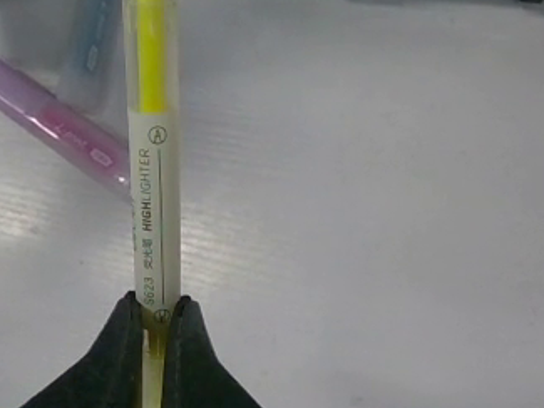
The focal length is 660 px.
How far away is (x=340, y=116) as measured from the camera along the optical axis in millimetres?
348

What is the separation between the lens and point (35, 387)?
1.099ft

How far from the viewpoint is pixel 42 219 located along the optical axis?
351mm

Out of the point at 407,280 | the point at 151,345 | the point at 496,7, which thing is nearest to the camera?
the point at 151,345

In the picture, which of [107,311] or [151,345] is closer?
[151,345]

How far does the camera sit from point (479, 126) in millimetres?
342

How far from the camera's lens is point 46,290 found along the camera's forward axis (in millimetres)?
344

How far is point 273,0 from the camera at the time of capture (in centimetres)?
36.3

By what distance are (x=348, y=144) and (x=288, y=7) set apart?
3.26 inches

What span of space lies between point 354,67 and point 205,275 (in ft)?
0.436

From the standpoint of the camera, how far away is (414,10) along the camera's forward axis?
0.356m

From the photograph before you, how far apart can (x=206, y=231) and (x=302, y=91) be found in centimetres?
8.9

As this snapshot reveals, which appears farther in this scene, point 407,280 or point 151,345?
point 407,280

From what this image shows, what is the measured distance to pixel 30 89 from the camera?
35.1 centimetres

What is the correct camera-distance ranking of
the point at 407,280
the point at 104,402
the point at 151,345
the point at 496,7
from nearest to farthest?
1. the point at 104,402
2. the point at 151,345
3. the point at 407,280
4. the point at 496,7

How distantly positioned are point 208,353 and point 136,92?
1.89 inches

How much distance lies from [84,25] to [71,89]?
0.117 ft

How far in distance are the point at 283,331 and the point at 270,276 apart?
0.028 m

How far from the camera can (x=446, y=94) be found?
1.136ft

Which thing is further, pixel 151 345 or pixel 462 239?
pixel 462 239

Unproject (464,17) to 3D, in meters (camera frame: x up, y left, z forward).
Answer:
(0.095, -0.097, 0.353)

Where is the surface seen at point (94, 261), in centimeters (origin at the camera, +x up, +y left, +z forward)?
(-3.1, 9.6, 34.5)

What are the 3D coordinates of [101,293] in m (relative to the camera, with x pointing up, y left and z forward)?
(-0.048, 0.091, 0.341)
